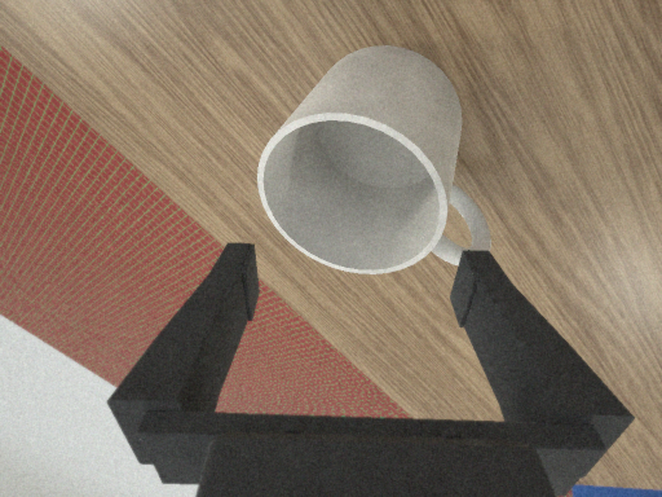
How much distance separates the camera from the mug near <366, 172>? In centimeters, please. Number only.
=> 24.9
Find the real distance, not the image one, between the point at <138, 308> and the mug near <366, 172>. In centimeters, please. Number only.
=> 266.4
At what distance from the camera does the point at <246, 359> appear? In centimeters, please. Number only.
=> 256.1
